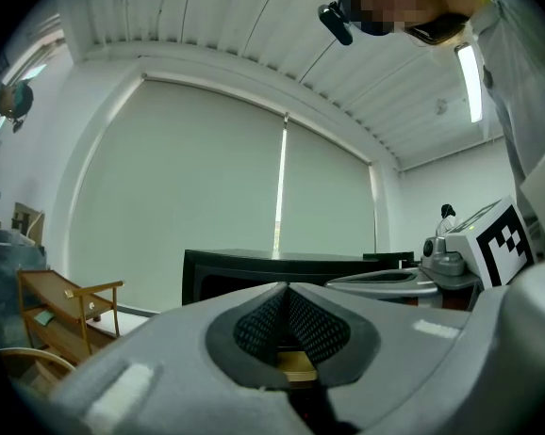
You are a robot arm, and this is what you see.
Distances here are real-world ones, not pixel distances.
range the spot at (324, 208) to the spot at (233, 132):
1.2m
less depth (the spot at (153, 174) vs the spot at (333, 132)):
The spot at (153, 174)
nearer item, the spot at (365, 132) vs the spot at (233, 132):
The spot at (233, 132)
